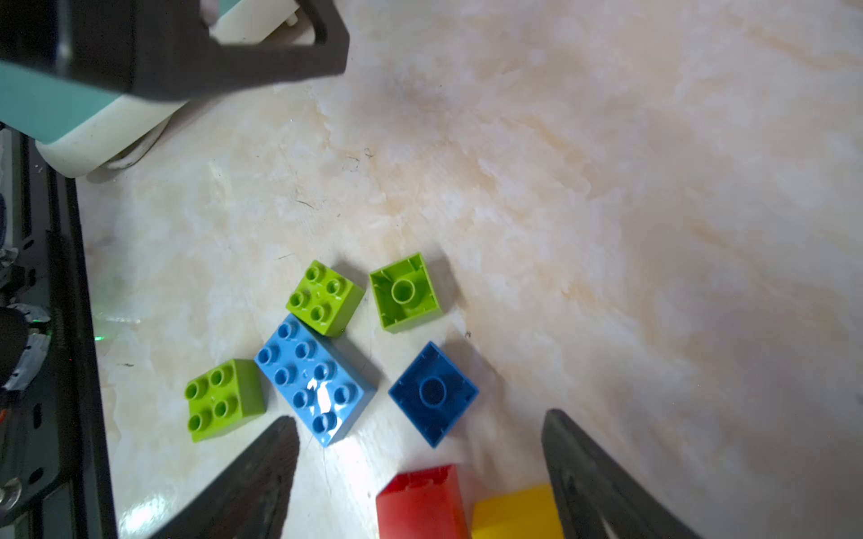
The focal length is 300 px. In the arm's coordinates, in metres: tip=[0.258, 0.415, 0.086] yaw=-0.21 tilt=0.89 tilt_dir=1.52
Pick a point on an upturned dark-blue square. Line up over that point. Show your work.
Upturned dark-blue square: at (433, 395)
Going straight down, the gripper lands at: (443, 421)
Error right in the picture ≈ -0.004 m
Error up in the picture ≈ 0.010 m
Picture right, in the arm's axes = (cos(yaw), sin(yaw)) = (cos(-0.21), sin(-0.21)) = (0.978, -0.208)
Picture up, in the arm's axes = (-sin(yaw), cos(yaw)) = (0.208, 0.978)
Move = error right × picture right + error up × picture up = -0.004 × (0.978, -0.208) + 0.010 × (0.208, 0.978) = (-0.002, 0.011) m
Goal = tip + move = (0.258, 0.415) + (-0.002, 0.011) = (0.256, 0.426) m
Distance to move = √((-0.002)² + 0.011²) = 0.011 m
Already lined up (within 0.02 m)? 0.011 < 0.02, so yes
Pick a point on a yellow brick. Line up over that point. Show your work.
Yellow brick: at (517, 511)
Going straight down, the gripper lands at: (443, 421)
Error right in the picture ≈ 0.030 m
Error up in the picture ≈ -0.030 m
Picture right, in the arm's axes = (cos(yaw), sin(yaw)) = (cos(-0.21), sin(-0.21)) = (0.978, -0.208)
Picture up, in the arm's axes = (-sin(yaw), cos(yaw)) = (0.208, 0.978)
Move = error right × picture right + error up × picture up = 0.030 × (0.978, -0.208) + (-0.030) × (0.208, 0.978) = (0.023, -0.036) m
Goal = tip + move = (0.258, 0.415) + (0.023, -0.036) = (0.281, 0.379) m
Distance to move = √(0.023² + (-0.036)²) = 0.043 m
Already lined up (within 0.02 m)? 0.043 ≥ 0.02, so no
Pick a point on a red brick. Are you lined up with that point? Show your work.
Red brick: at (420, 501)
Going straight down, the gripper lands at: (443, 421)
Error right in the picture ≈ -0.009 m
Error up in the picture ≈ -0.026 m
Picture right, in the arm's axes = (cos(yaw), sin(yaw)) = (cos(-0.21), sin(-0.21)) = (0.978, -0.208)
Picture up, in the arm's axes = (-sin(yaw), cos(yaw)) = (0.208, 0.978)
Move = error right × picture right + error up × picture up = -0.009 × (0.978, -0.208) + (-0.026) × (0.208, 0.978) = (-0.014, -0.024) m
Goal = tip + move = (0.258, 0.415) + (-0.014, -0.024) = (0.244, 0.391) m
Distance to move = √((-0.014)² + (-0.024)²) = 0.028 m
Lined up (within 0.02 m)? 0.028 ≥ 0.02, so no
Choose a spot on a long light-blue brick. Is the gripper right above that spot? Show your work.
Long light-blue brick: at (316, 377)
Going straight down, the gripper lands at: (443, 421)
Error right in the picture ≈ -0.065 m
Error up in the picture ≈ 0.018 m
Picture right, in the arm's axes = (cos(yaw), sin(yaw)) = (cos(-0.21), sin(-0.21)) = (0.978, -0.208)
Picture up, in the arm's axes = (-sin(yaw), cos(yaw)) = (0.208, 0.978)
Move = error right × picture right + error up × picture up = -0.065 × (0.978, -0.208) + 0.018 × (0.208, 0.978) = (-0.060, 0.031) m
Goal = tip + move = (0.258, 0.415) + (-0.060, 0.031) = (0.198, 0.446) m
Distance to move = √((-0.060)² + 0.031²) = 0.068 m
Lined up (within 0.02 m)? 0.068 ≥ 0.02, so no
